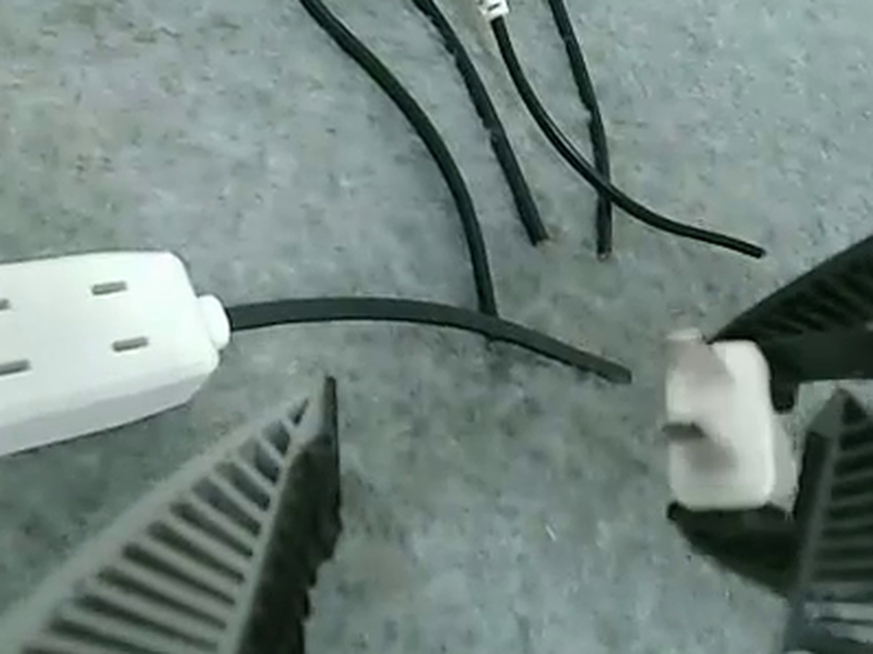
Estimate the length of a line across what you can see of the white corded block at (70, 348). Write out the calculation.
Real size ≈ 3.3 cm
Edge pixels: (48, 259), (92, 431)
Size in pixels = √((92 - 48)² + (431 - 259)²) = 178 px
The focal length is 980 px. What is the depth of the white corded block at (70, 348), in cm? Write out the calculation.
Depth = focal length · real size / size in pixels = 980 · 3.3 / 178 = 18.2 cm
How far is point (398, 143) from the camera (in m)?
0.286
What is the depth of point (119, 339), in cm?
18.4
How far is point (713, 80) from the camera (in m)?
0.419
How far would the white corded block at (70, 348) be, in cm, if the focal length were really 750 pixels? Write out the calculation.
Depth = focal length · real size / size in pixels = 750 · 3.3 / 178 = 13.9 cm
